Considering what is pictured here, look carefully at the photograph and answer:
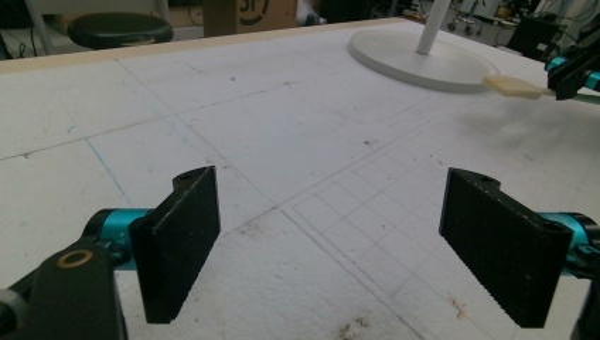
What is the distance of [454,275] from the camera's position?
159 millimetres

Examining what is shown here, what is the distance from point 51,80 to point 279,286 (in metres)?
0.269

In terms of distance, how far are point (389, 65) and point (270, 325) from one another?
33.5cm

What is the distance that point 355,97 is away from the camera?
316 millimetres

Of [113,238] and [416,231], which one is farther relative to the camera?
[416,231]

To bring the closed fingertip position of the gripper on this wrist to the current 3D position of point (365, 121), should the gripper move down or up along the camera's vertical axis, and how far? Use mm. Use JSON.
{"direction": "up", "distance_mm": 52}

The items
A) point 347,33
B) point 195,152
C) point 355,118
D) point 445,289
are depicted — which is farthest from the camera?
point 347,33

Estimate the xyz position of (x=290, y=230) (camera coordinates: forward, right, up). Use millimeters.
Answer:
(168, -5, -33)

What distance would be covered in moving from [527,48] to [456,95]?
329.3 cm

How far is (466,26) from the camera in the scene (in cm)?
382.4

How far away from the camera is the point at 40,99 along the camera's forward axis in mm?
233

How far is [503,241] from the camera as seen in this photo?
0.243 feet

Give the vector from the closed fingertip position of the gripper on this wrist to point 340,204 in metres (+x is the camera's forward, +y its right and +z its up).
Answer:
(0.076, 0.015, -0.014)

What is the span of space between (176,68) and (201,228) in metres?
0.273

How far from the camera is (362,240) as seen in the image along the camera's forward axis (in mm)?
170

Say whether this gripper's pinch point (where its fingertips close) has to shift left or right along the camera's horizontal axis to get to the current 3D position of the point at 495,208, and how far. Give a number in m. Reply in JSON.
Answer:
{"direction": "right", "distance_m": 0.039}

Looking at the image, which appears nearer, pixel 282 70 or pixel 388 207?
pixel 388 207

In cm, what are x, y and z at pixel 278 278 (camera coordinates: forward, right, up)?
(14.5, -1.0, -5.1)

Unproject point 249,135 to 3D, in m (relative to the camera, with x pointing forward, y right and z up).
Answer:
(0.235, -0.039, 0.027)

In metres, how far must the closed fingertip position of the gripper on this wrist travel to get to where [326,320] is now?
0.060

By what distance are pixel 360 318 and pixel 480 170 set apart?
169 mm

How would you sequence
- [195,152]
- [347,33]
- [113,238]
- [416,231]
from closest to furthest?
1. [113,238]
2. [416,231]
3. [195,152]
4. [347,33]

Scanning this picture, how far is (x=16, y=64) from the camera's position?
10.71 inches

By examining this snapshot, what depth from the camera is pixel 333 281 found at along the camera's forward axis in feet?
0.483

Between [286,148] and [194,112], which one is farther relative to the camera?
[194,112]

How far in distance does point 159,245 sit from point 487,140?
0.985 feet

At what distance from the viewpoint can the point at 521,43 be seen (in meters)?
2.846
